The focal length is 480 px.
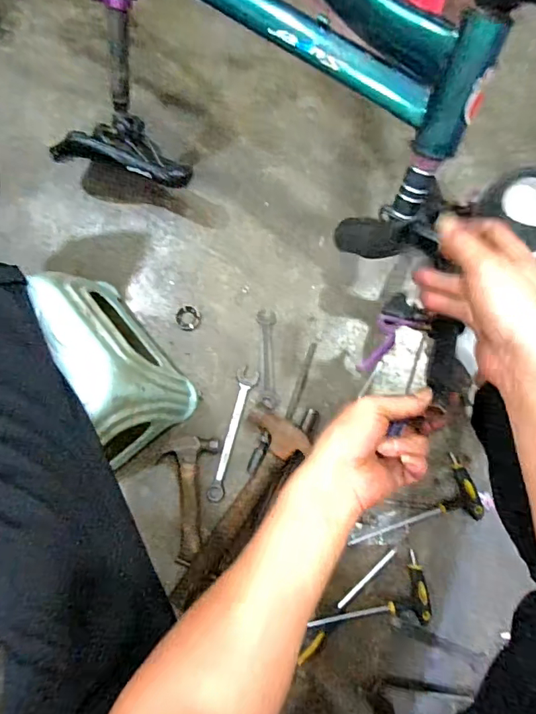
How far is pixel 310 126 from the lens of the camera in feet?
2.800

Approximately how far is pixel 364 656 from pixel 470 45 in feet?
2.587

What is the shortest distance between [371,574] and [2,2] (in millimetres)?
1226

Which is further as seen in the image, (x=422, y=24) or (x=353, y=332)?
(x=353, y=332)

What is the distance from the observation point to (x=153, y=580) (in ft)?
1.703

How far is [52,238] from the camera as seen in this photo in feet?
2.766

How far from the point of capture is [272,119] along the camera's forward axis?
2.816ft

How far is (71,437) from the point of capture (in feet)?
1.730

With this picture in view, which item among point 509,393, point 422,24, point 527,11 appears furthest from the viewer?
point 527,11

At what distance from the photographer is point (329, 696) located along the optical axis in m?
0.706

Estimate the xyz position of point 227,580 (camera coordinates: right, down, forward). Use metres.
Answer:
(-0.030, 0.163, 0.350)

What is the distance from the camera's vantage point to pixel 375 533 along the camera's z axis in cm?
73.3

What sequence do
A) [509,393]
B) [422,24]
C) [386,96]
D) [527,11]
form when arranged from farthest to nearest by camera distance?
[527,11] > [386,96] > [422,24] > [509,393]

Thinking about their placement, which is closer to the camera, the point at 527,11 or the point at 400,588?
the point at 400,588

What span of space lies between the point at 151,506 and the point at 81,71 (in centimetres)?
80.4

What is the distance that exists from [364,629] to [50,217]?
2.814ft

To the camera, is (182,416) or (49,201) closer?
(182,416)

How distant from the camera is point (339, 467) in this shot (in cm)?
39.1

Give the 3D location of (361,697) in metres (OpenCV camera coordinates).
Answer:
(0.137, 0.499, 0.703)

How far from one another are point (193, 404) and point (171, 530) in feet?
0.668

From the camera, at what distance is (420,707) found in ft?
2.214

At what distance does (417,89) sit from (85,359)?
18.60 inches

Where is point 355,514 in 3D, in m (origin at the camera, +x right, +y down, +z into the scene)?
(0.070, 0.127, 0.389)
